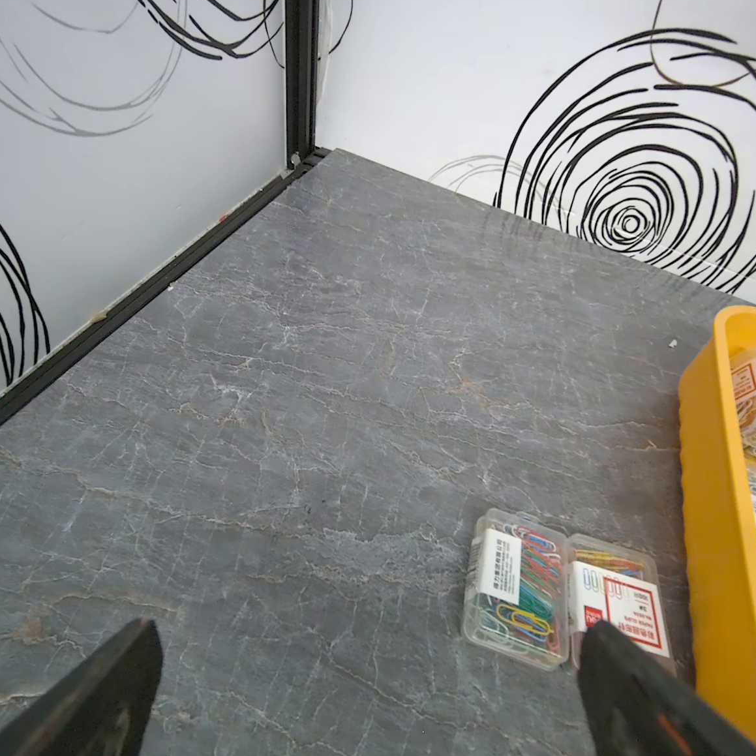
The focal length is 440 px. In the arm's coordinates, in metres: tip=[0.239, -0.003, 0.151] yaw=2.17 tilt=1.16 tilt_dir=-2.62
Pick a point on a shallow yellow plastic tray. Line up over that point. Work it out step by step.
Shallow yellow plastic tray: pixel (737, 657)
Going straight down, the gripper lands at: (319, 709)
Error right in the image: about 0.189 m
Error up in the image: about 0.015 m
Image right, in the arm's axes = (cos(yaw), sin(yaw)) = (cos(2.17), sin(2.17)) = (-0.564, 0.826)
Image up, in the arm's axes = (-sin(yaw), cos(yaw)) = (-0.826, -0.564)
Move = error right * image right + error up * image up = 0.189 * (-0.564, 0.826) + 0.015 * (-0.826, -0.564) = (-0.119, 0.148) m
Goal = tip + move = (0.239, -0.003) + (-0.119, 0.148) = (0.120, 0.145) m
Length of the move = sqrt((-0.119)^2 + 0.148^2) = 0.190 m
Lined up before the move (within 0.02 m)? 0.190 >= 0.02, so no
